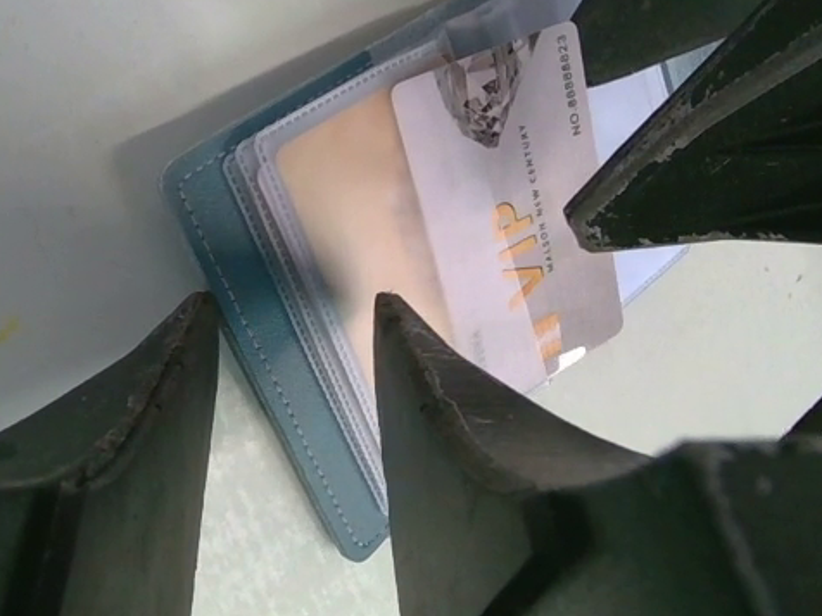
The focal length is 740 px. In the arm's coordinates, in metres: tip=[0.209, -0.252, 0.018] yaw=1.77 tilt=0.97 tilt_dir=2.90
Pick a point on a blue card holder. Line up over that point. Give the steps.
Blue card holder: pixel (204, 201)
Where the gripper would land: (282, 307)
Gap right in the image ≈ -0.017 m
Gap up in the image ≈ 0.023 m
Image right, in the arm's axes = (cos(yaw), sin(yaw)) = (cos(1.77), sin(1.77)) = (-0.198, 0.980)
Image up, in the arm's axes = (-sin(yaw), cos(yaw)) = (-0.980, -0.198)
Move = gap right × image right + gap up × image up = -0.017 × (-0.198, 0.980) + 0.023 × (-0.980, -0.198) = (-0.019, -0.021) m
Target = tip + move = (0.209, -0.252) + (-0.019, -0.021) = (0.190, -0.273) m
Length of the move = √((-0.019)² + (-0.021)²) = 0.028 m
Lined up before the move (within 0.02 m)? 0.028 ≥ 0.02, so no
